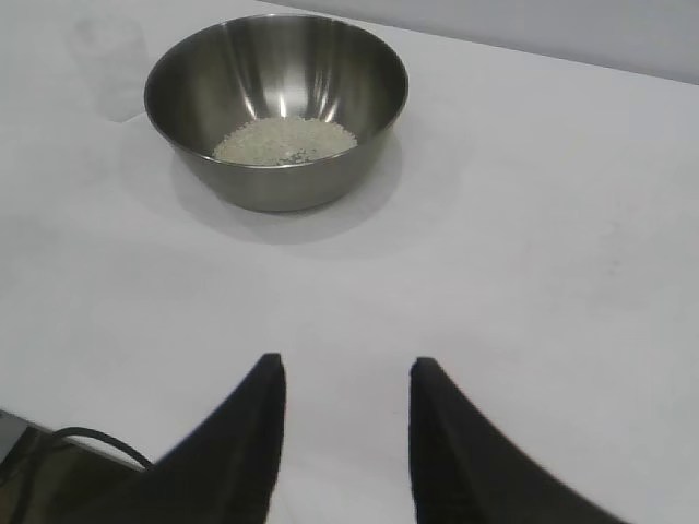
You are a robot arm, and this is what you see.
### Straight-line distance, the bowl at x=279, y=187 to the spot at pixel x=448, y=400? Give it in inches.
10.6 inches

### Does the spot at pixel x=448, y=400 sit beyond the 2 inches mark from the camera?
yes

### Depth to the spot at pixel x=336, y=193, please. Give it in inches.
15.3 inches

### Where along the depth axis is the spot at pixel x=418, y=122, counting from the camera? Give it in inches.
18.7 inches

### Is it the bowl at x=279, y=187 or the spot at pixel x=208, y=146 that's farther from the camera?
the spot at pixel x=208, y=146

